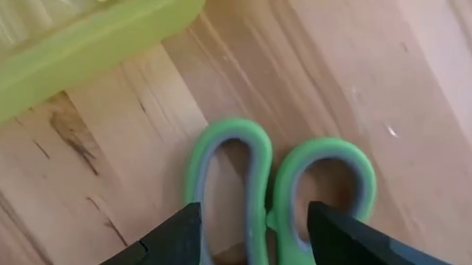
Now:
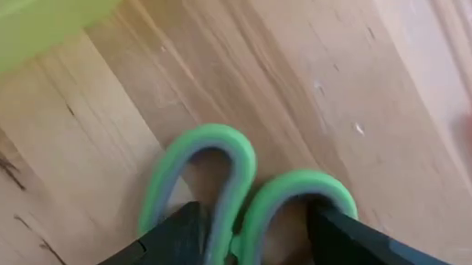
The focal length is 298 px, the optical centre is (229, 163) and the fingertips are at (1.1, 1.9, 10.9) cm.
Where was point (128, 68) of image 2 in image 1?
[194, 72]
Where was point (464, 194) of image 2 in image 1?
out of view
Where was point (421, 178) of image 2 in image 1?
[449, 179]
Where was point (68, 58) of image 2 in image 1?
[144, 64]
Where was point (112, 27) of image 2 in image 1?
[185, 40]
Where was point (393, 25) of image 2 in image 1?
[425, 41]
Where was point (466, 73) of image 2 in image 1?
out of view
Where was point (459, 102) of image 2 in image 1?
out of view
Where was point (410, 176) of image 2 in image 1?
[439, 177]
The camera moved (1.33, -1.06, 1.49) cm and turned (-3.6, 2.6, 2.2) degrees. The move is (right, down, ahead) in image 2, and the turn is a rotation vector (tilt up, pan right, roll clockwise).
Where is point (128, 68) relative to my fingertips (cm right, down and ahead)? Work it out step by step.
In image 1: (194, 72)
Lens distortion: small
Corrected for the turn = (194, 72) rotated by (3.6, -2.6, -2.2) degrees = (175, 52)
Shift in x = 175 - 128 = 47 px
Pixels from centre = 175 - 229 = -54 px
Depth = (focal length * move right - pixels from centre * move ahead) / shift = (298 * 1.33 - (-54) * 1.49) / 47 = (396.34 - (-80.46)) / 47 = 476.8 / 47 = 10.1 cm
Right of the camera = (x - centre x) * depth / focal length = (128 - 229) * 10.1 / 298 = -3.4 cm
Down from the camera = (y - centre y) * depth / focal length = (68 - 163) * 10.1 / 298 = -3.2 cm
Offset = (right, down, depth) - fingertips = (-3.4, -3.2, 10.1) - (1.1, 1.9, 10.9) = (-4.5, -5.1, -0.8) cm
If I closed now, would that point be between the fingertips? no
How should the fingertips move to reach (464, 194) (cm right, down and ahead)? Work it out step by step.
In image 1: out of view, so can't triangulate
Estimated depth ~ 11.3 cm
Right of the camera = (x - centre x) * depth / focal length = (464 - 229) * 11.3 / 298 = 8.9 cm
Down from the camera = (y - centre y) * depth / focal length = (194 - 163) * 11.3 / 298 = 1.2 cm
Offset = (right, down, depth) - fingertips = (8.9, 1.2, 11.3) - (1.1, 1.9, 10.9) = (7.8, -0.7, 0.4) cm
If I closed now, would that point be between the fingertips? no
